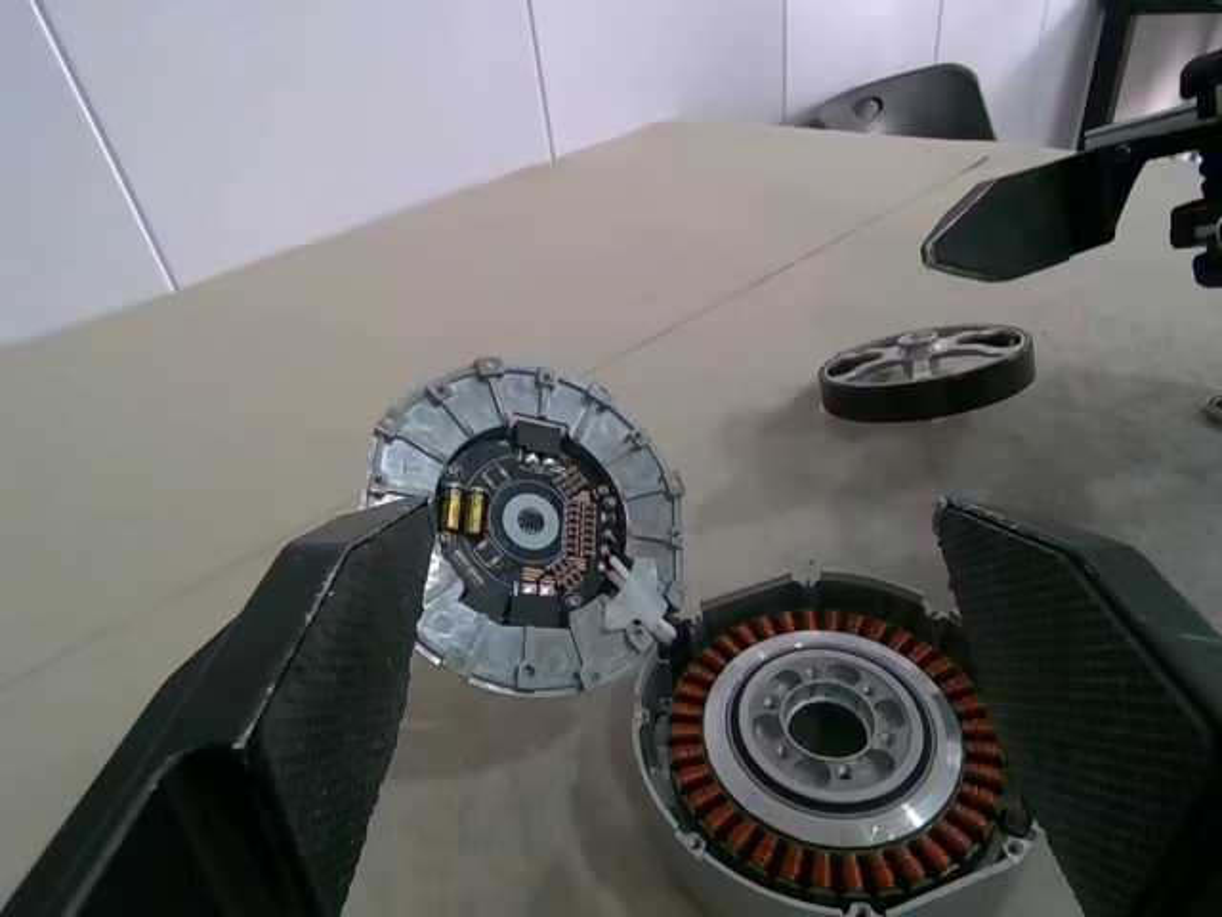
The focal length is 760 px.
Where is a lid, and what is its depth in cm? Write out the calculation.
Pixel: (554, 587)
Edge pixels: (472, 365), (595, 687)
Size in pixels = sqrt((595 - 472)**2 + (687 - 365)**2) = 345 px
Real size ~ 6.3 cm
Distance from the camera = focal length * real size / size in pixels = 760 * 6.3 / 345 = 13.9 cm
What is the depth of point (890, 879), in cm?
10.4
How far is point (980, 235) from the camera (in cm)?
18.8
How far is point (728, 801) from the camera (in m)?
0.119
